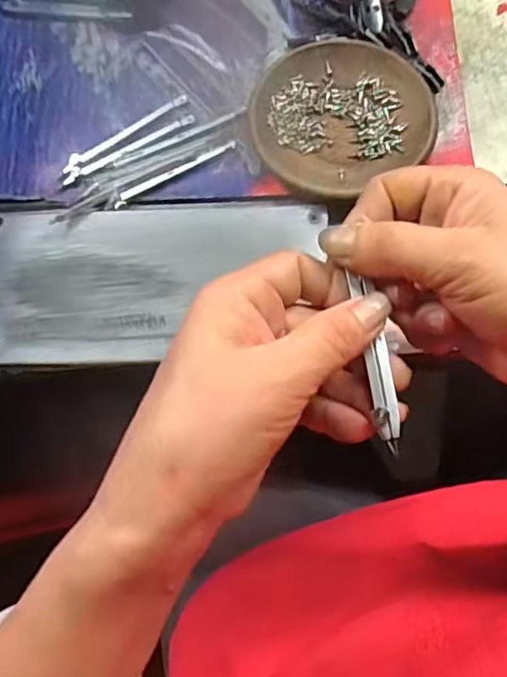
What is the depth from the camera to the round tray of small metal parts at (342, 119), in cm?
37.3
